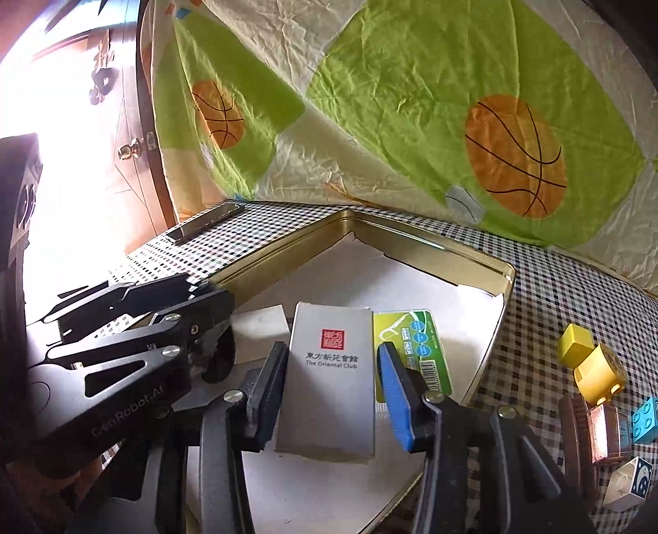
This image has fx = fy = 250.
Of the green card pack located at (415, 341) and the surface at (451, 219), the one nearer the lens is the green card pack located at (415, 341).
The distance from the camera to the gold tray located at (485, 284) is 202 mm.
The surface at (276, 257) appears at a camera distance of 238 mm.
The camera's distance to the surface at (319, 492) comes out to 100 mm.
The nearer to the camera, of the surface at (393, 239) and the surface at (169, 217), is the surface at (393, 239).
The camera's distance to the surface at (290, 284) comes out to 243 mm.
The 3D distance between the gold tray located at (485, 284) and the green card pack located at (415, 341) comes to 109 mm.
